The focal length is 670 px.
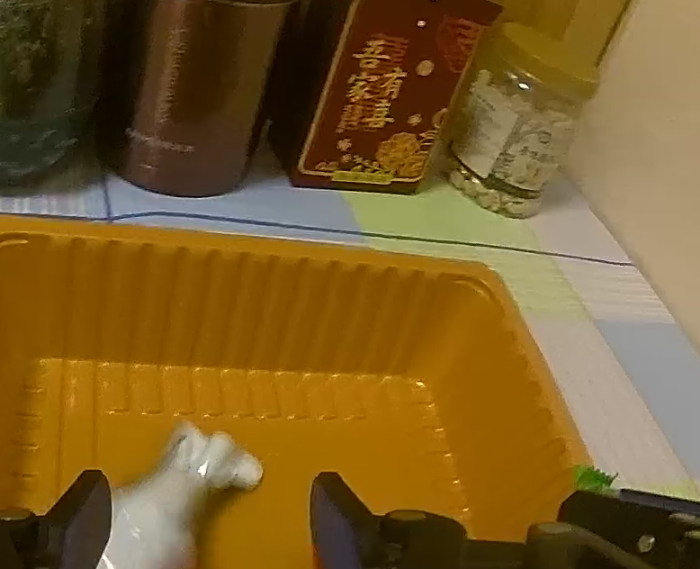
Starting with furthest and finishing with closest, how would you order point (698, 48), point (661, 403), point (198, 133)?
1. point (698, 48)
2. point (661, 403)
3. point (198, 133)

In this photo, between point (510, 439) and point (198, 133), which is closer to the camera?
point (510, 439)

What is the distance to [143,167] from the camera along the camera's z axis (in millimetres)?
408

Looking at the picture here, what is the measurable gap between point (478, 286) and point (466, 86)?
250 mm

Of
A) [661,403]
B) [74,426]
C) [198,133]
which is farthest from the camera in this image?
[661,403]

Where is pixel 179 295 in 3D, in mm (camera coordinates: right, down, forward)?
(-79, 5, 304)

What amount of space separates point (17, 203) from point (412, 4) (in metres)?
0.276

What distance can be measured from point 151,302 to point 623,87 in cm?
51.9

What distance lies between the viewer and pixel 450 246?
0.495 meters

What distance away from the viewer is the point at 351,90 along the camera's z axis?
0.435 meters

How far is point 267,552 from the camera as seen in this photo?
0.266 meters

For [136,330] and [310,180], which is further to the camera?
[310,180]

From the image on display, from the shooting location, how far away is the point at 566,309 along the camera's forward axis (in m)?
0.493

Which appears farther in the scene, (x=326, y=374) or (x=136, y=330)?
(x=326, y=374)

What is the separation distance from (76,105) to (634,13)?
0.523 meters

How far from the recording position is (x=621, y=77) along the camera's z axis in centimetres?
60.8

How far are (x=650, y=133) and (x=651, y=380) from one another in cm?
24.5

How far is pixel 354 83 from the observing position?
16.98 inches

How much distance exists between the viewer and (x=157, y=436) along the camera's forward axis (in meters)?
0.290

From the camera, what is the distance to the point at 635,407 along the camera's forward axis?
43.8cm

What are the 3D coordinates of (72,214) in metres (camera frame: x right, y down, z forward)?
(-0.167, -0.044, 0.381)

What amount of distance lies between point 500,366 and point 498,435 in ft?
0.112

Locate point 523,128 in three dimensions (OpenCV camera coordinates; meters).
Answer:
(0.140, -0.122, 0.510)
